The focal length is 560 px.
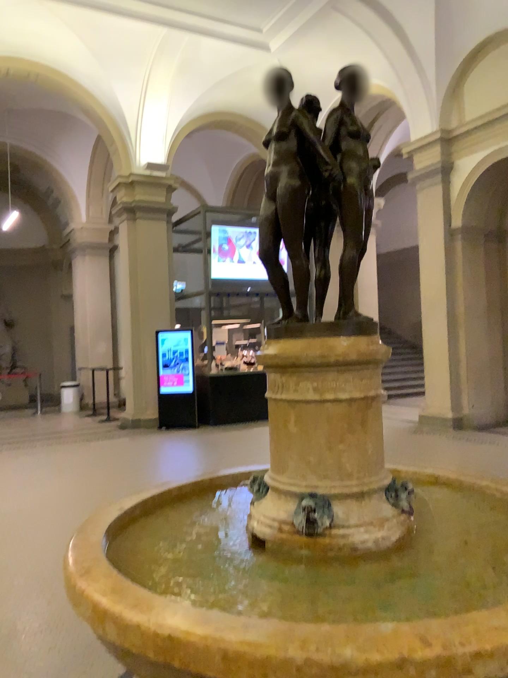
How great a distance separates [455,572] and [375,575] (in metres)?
0.27

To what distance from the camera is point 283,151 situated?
219 cm

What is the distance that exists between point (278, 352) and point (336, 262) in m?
0.42

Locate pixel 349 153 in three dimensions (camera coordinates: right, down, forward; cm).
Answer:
(37, -67, 213)

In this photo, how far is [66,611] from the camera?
10.6 ft

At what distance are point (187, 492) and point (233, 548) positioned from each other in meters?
0.69

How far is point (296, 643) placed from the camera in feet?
4.32

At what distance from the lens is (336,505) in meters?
1.99

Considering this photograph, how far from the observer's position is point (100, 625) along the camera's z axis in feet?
5.07

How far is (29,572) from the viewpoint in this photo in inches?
149

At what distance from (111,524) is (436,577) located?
4.18ft

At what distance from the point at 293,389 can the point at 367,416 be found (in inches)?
11.4

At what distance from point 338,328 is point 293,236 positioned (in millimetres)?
382

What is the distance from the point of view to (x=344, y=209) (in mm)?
2105

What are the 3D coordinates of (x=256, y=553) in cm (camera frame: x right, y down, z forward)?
(1, 83, 211)

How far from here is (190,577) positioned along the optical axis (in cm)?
200

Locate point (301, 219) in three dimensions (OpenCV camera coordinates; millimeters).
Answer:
(180, -412, 2076)

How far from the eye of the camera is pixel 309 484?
2014 mm
